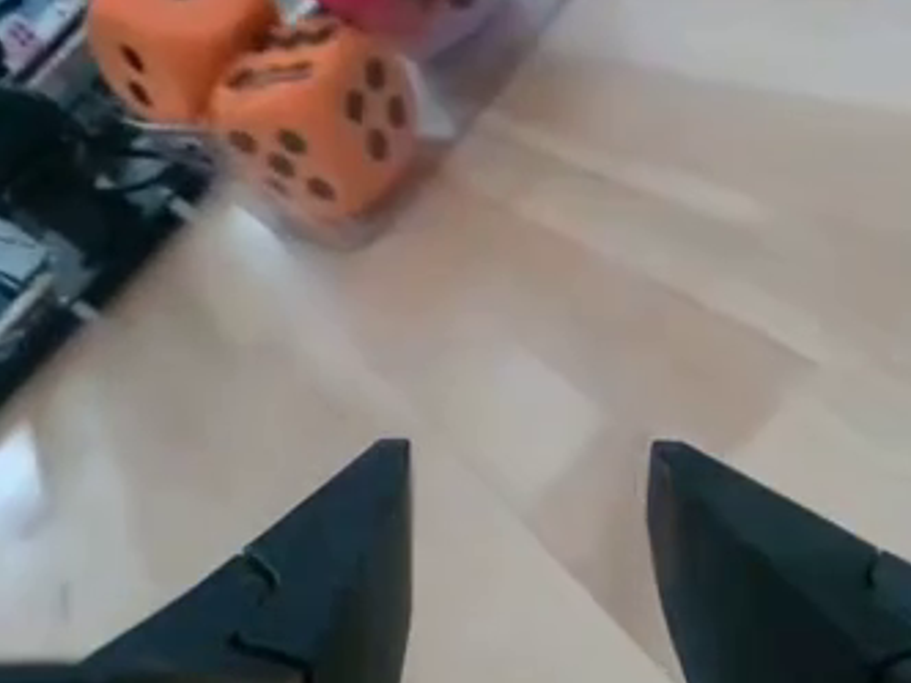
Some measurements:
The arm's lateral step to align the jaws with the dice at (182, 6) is 6 inches to the left.
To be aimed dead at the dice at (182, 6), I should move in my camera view up.
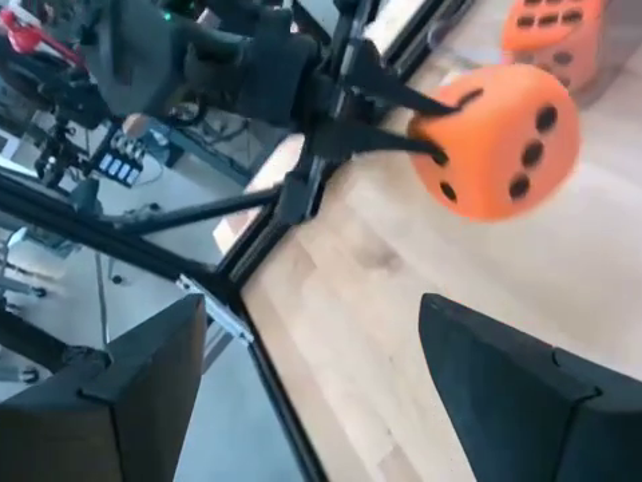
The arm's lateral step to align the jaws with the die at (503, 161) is 5 inches to the right.
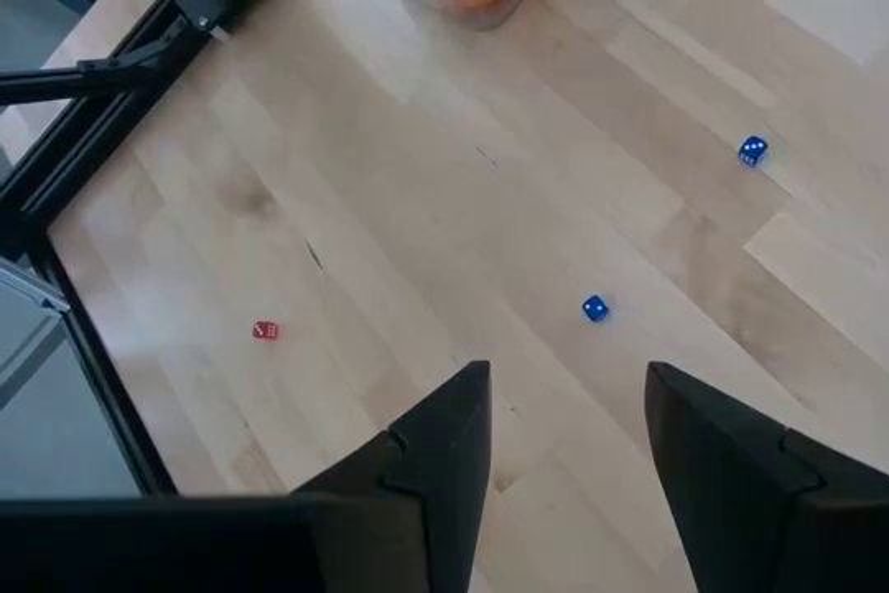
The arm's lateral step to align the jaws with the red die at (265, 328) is 9 inches to the left.
